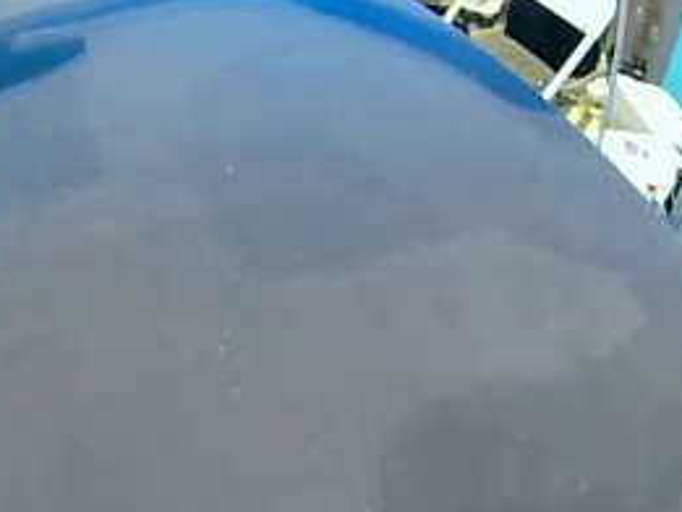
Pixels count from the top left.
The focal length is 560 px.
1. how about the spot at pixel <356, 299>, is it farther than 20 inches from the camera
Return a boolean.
False
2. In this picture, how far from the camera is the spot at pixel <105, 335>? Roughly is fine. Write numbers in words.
Thirteen inches
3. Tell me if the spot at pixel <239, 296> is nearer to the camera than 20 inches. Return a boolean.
True
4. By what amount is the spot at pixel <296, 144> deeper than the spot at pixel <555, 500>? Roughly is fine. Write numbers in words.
Seven inches
